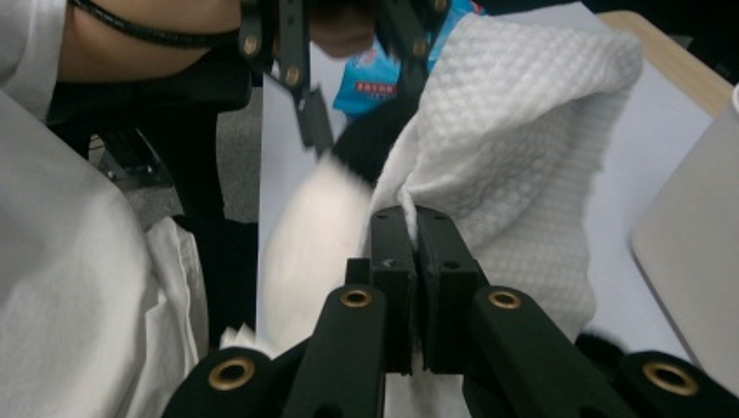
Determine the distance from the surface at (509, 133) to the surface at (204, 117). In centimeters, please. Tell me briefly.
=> They're about 46.2 cm apart.
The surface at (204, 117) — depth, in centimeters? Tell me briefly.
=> The camera is 47.5 cm from the surface at (204, 117).
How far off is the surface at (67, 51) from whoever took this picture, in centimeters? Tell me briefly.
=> 34.6 cm from the camera.
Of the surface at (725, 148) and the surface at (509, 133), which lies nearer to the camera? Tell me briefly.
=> The nearer one is the surface at (509, 133).
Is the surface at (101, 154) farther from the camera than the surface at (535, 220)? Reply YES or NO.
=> YES
